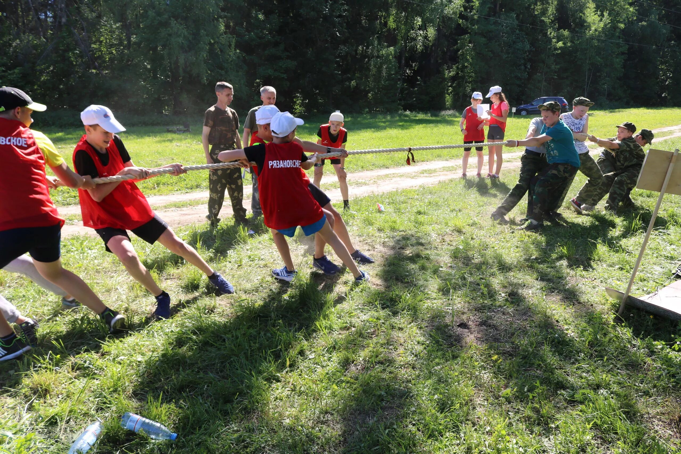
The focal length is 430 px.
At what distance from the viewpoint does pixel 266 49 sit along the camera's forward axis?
31.8 metres

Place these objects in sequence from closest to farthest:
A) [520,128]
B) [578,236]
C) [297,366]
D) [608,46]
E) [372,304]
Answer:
[297,366] → [372,304] → [578,236] → [520,128] → [608,46]

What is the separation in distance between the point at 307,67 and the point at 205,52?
8349 millimetres

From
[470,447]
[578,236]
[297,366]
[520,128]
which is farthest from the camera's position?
[520,128]

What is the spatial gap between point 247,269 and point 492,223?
13.5 ft

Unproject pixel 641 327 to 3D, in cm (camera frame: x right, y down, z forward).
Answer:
(283, 94, 409)

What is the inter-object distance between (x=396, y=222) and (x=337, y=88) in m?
29.1

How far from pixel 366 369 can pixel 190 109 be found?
2911 cm

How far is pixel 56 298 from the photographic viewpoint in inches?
181

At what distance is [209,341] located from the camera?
12.6 feet

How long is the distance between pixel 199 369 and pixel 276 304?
3.76ft

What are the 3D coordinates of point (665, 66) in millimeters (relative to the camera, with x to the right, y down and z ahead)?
(39992, -19792, 53469)

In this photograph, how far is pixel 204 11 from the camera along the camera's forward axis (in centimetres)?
2694

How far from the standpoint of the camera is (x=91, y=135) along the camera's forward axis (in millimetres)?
3779

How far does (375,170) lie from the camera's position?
479 inches

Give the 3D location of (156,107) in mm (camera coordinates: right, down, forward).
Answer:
(-12364, -7987, 29141)

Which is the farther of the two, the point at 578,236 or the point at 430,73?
the point at 430,73

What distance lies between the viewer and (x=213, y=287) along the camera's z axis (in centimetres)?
489

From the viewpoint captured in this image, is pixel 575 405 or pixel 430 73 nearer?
pixel 575 405

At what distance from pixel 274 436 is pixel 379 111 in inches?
1373

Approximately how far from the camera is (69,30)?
27.4 metres

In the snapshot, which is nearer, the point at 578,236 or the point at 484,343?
the point at 484,343

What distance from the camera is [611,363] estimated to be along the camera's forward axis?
142 inches
